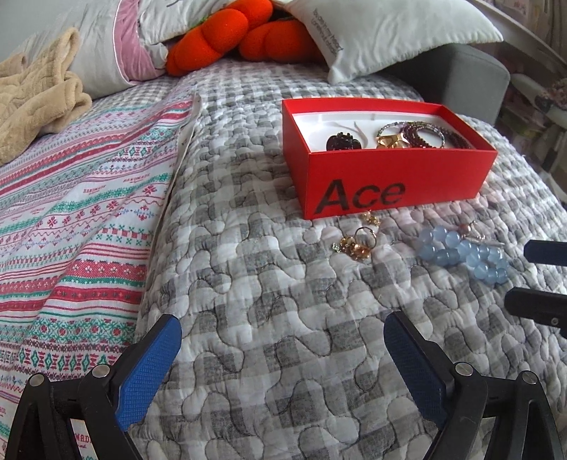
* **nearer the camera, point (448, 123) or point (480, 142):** Point (480, 142)
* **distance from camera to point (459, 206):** 20.2cm
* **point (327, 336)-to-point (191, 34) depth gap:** 37.3cm
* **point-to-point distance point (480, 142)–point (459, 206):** 6.8cm
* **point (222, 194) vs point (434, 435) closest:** Point (434, 435)
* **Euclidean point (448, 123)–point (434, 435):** 27.8cm
